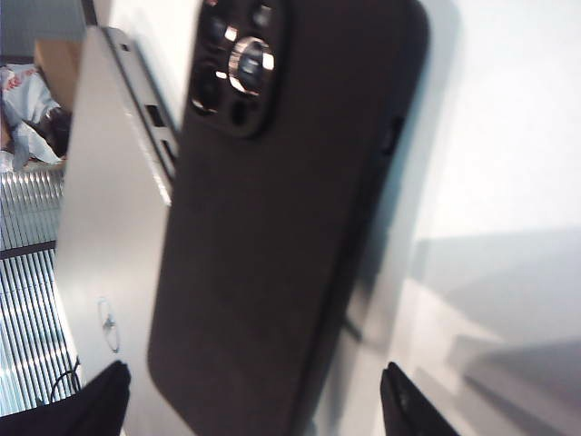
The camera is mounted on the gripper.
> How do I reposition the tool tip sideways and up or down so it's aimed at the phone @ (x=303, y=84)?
0.4 inches right and 2.1 inches up.
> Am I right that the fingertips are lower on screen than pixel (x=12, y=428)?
No.
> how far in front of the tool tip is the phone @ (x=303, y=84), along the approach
~2.0 inches.
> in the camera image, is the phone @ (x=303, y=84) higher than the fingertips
Yes.
